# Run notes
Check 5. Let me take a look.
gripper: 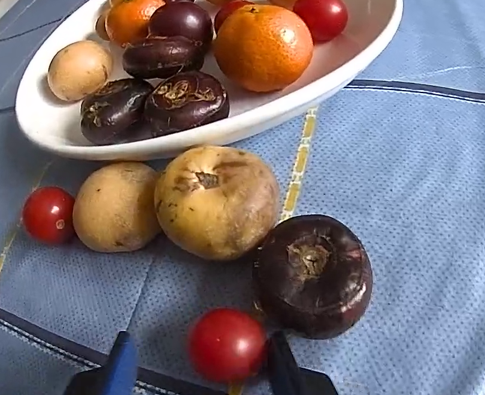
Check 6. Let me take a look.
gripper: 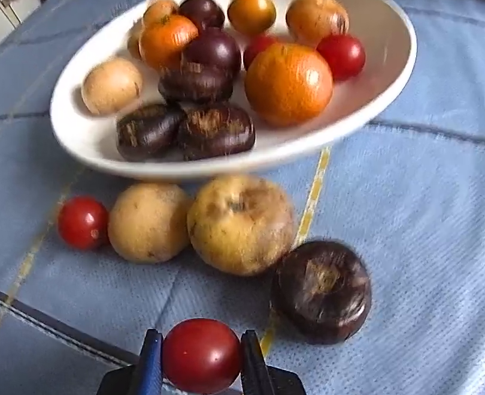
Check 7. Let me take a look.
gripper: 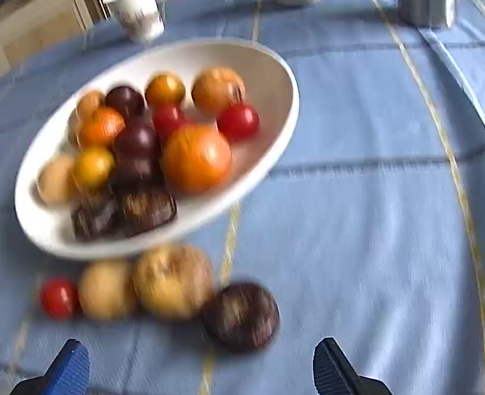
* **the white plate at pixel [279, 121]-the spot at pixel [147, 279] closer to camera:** the spot at pixel [147, 279]
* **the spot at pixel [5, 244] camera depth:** 30.2 centimetres
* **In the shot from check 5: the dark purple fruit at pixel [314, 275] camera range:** 11.5 centimetres
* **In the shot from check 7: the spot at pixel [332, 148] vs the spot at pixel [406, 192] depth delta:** 4.1 centimetres
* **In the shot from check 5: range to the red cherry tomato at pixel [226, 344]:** 10.6 centimetres
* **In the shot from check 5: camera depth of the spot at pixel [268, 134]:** 18.0 centimetres
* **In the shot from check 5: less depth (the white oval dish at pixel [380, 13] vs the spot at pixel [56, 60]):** the white oval dish at pixel [380, 13]
